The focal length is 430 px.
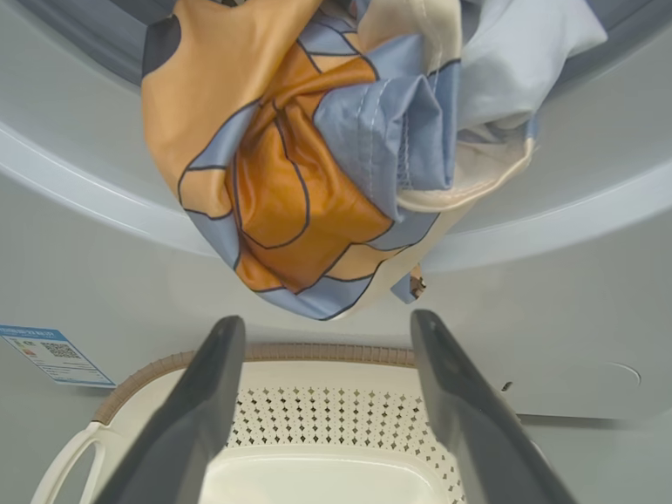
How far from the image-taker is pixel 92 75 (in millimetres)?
191

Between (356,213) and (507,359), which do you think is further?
(507,359)

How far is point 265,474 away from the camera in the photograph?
373 mm

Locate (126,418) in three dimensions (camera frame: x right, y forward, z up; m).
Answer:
(-0.146, 0.287, -0.117)

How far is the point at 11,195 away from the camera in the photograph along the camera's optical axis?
0.724 feet

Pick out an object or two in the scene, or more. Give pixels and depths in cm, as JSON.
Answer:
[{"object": "washing machine", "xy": [634, 289], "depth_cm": 24.2}]

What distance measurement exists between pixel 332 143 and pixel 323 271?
0.051 meters

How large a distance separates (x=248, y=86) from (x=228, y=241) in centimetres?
5.3

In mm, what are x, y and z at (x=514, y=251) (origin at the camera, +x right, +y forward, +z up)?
(97, 235, 0)

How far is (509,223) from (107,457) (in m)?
0.291

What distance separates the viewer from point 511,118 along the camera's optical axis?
144 mm

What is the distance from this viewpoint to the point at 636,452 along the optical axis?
422 mm

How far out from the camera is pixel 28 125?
20.9 cm

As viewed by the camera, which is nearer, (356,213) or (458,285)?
(356,213)

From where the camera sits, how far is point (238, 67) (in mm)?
145

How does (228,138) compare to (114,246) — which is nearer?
(228,138)

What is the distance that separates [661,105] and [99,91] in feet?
0.814

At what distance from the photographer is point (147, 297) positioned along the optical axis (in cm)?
28.1
